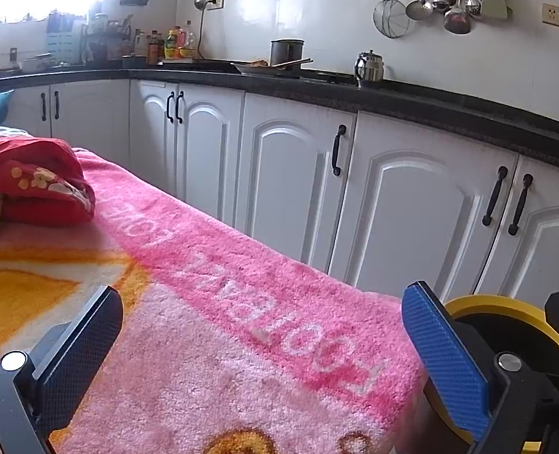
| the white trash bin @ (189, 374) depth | not in frame |
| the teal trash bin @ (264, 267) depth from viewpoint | not in view |
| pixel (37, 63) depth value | 136.0 cm |
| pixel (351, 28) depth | 124.3 cm |
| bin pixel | (504, 303) |
